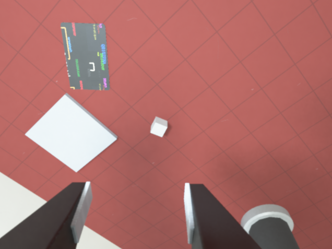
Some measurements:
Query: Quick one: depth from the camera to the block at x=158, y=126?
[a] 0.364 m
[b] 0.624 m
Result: [a] 0.364 m
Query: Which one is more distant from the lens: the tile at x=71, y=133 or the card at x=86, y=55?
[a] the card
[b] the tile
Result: [b] the tile
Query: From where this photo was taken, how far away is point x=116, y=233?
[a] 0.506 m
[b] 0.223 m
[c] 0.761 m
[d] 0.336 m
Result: [a] 0.506 m
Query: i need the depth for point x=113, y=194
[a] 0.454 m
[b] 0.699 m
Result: [a] 0.454 m
